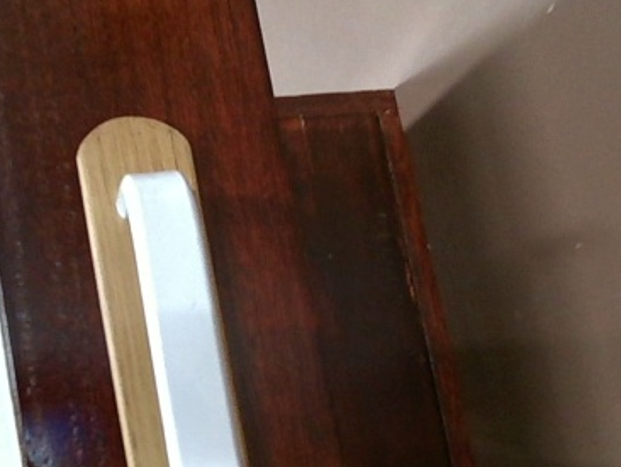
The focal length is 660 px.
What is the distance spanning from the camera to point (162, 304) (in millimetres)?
137

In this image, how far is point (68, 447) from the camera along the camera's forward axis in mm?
156

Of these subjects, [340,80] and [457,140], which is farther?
[340,80]

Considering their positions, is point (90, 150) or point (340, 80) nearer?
point (90, 150)

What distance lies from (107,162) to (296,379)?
76 millimetres

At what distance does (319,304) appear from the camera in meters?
0.312

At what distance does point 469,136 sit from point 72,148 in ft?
0.572

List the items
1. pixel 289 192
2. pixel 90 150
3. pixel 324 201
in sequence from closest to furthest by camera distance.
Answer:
pixel 90 150, pixel 289 192, pixel 324 201

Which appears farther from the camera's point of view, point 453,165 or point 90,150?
point 453,165

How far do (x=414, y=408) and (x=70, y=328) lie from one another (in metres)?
0.200

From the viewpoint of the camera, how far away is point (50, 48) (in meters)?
0.173

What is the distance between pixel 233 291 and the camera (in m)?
0.176

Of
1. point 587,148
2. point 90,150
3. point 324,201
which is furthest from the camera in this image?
point 324,201

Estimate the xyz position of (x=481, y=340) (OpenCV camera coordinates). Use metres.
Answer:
(0.077, 0.049, 0.298)

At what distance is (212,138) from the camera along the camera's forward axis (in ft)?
0.594

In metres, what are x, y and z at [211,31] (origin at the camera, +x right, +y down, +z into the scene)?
(-0.028, -0.055, 0.188)

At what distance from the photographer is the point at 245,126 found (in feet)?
0.606

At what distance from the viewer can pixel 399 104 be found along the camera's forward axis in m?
0.342

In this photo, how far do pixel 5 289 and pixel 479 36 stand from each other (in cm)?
20.3

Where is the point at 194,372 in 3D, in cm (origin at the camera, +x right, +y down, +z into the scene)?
(-2.4, 2.9, 13.4)

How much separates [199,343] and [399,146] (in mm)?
223

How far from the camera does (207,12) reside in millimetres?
189

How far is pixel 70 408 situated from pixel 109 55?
93mm
